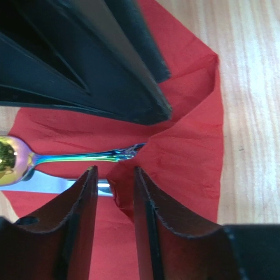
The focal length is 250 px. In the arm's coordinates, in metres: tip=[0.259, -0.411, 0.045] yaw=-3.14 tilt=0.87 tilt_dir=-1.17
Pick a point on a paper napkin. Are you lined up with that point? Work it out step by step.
Paper napkin: pixel (182, 158)
Where the gripper would land, going straight down: (133, 166)
Error right in the picture ≈ 0.033 m
Error up in the picture ≈ 0.007 m
Picture right, in the arm's axes = (cos(yaw), sin(yaw)) = (cos(-3.14), sin(-3.14)) = (-1.000, -0.002)
Picture up, in the arm's axes = (-sin(yaw), cos(yaw)) = (0.002, -1.000)
Move = error right × picture right + error up × picture up = 0.033 × (-1.000, -0.002) + 0.007 × (0.002, -1.000) = (-0.033, -0.007) m
Goal = tip + move = (0.259, -0.411) + (-0.033, -0.007) = (0.226, -0.418) m
Length of the move = √((-0.033)² + (-0.007)²) = 0.034 m
Lined up (within 0.02 m)? 0.034 ≥ 0.02, so no
